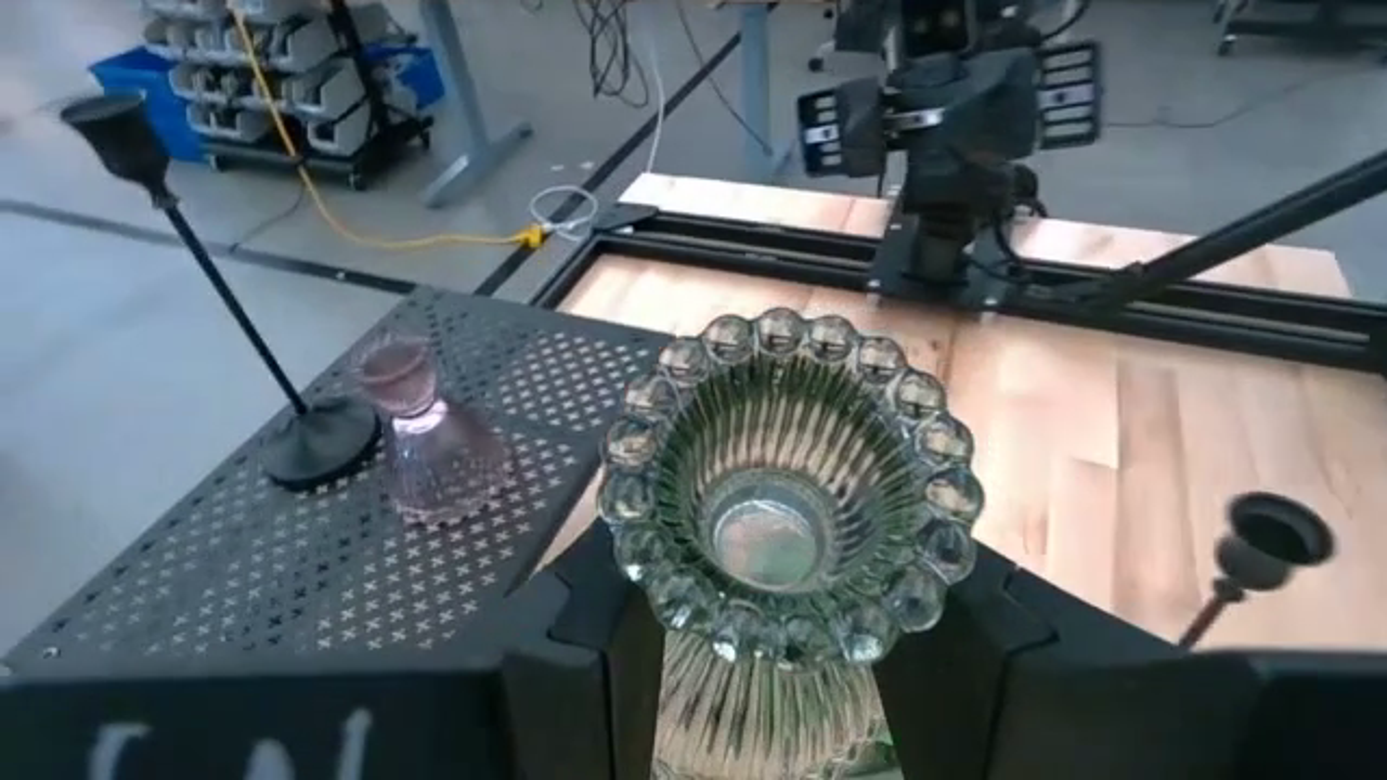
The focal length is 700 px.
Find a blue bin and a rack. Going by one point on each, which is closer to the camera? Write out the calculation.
Blue bin: at (133, 72), depth ≈ 296.7 cm
Rack: at (343, 100), depth ≈ 268.6 cm
Compare the depths: 268.6 < 296.7
Answer: rack
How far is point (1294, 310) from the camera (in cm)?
60.5
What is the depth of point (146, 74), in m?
2.94
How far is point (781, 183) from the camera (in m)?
2.60
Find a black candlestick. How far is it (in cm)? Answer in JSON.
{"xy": [319, 445], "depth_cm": 40.0}
